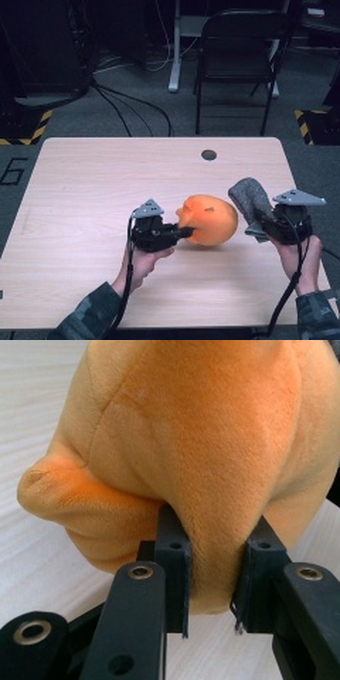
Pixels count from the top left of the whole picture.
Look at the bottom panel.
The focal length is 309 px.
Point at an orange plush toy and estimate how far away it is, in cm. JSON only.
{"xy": [198, 452], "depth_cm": 8.0}
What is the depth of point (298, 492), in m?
0.110
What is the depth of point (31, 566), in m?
0.193
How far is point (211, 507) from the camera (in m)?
0.083
